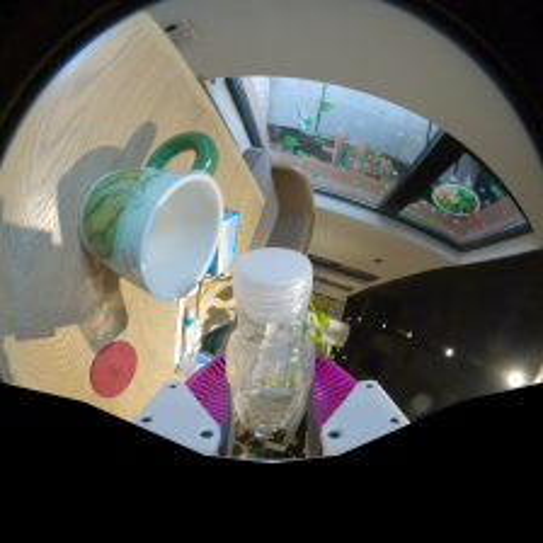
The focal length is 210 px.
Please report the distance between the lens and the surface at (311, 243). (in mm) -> Roughly 2973 millimeters from the viewpoint.
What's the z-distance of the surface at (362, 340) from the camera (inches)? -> It's roughly 168.3 inches from the lens.
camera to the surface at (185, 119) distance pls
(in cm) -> Roughly 18.0 centimeters.
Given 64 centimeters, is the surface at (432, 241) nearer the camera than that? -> No
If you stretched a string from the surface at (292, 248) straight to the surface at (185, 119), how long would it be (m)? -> Approximately 1.303 meters.
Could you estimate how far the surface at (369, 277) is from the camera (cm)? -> Roughly 395.0 centimeters.
